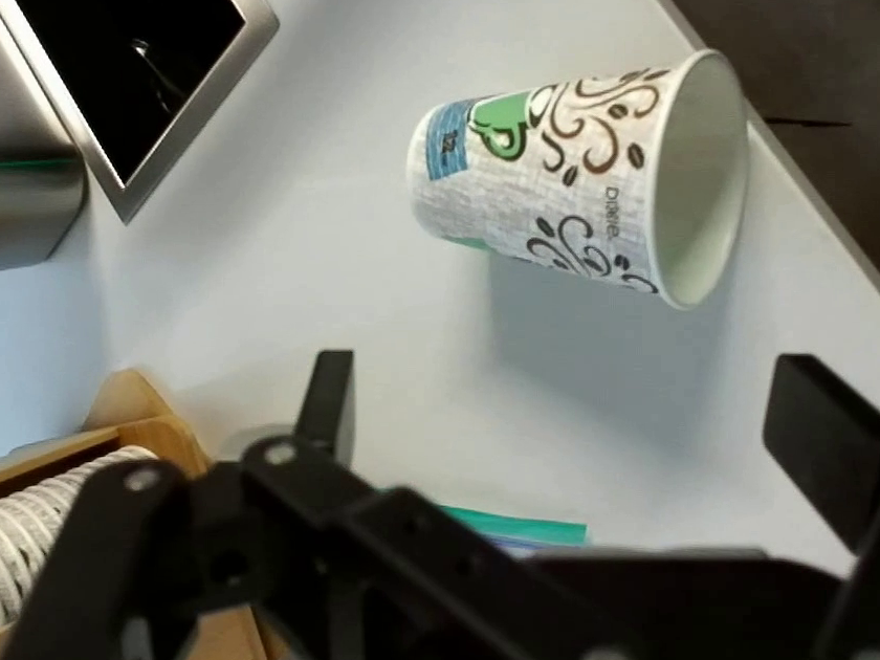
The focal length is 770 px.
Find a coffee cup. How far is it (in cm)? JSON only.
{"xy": [564, 175], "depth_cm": 25.8}
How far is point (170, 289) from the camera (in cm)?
50.4
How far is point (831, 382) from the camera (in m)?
0.142
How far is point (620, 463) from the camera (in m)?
0.354
